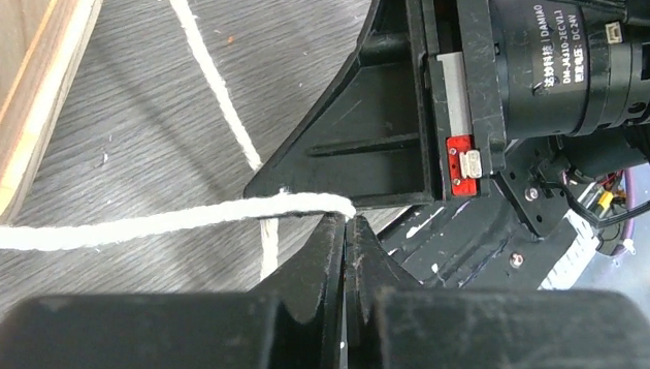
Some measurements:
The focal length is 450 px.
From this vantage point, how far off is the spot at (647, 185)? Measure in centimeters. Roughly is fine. 42
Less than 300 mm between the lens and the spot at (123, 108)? Yes.
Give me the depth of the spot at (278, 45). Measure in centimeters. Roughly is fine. 29
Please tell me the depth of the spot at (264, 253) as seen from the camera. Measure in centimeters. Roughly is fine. 25
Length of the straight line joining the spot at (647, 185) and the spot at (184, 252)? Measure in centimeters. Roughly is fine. 44
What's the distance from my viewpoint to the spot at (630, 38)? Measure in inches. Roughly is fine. 5
